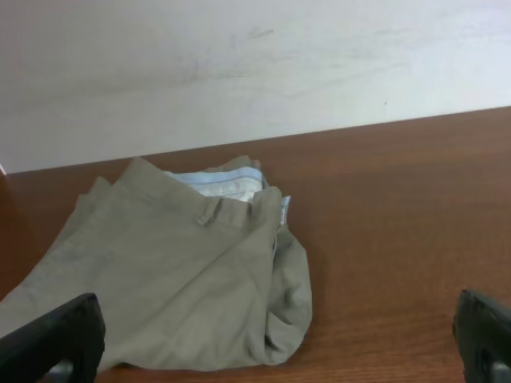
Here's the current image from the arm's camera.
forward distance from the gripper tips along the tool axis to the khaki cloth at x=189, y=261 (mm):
193
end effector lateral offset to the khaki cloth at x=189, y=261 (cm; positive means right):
-8
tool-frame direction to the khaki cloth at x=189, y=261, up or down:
down
